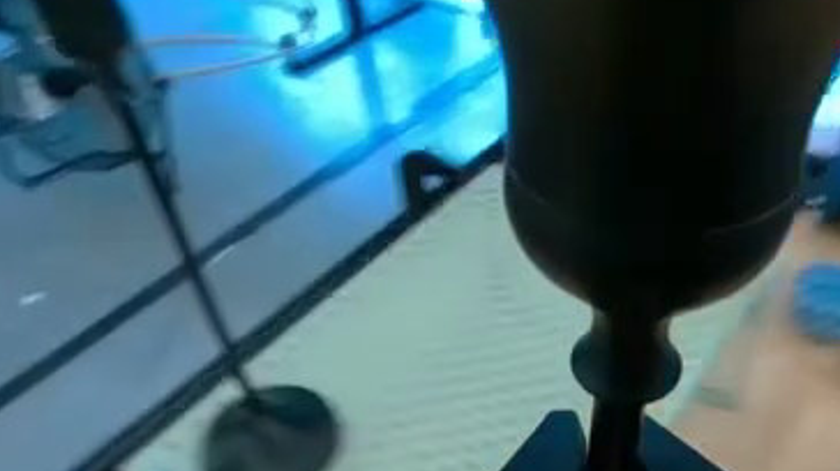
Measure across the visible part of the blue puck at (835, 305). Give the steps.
Real span ≈ 6.4 cm
Edge pixels: (835, 264), (835, 342)
Span in the image = 342 - 264 = 78 px
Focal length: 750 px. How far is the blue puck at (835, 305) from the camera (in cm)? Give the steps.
Depth = focal length × real span / span in the image = 750 × 6.4 / 78 = 61.5 cm
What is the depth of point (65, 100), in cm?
234.9
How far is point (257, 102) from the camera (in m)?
2.805
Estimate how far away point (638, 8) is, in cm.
5.9
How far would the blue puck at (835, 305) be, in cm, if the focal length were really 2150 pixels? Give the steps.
Depth = focal length × real span / span in the image = 2150 × 6.4 / 78 = 176.4 cm
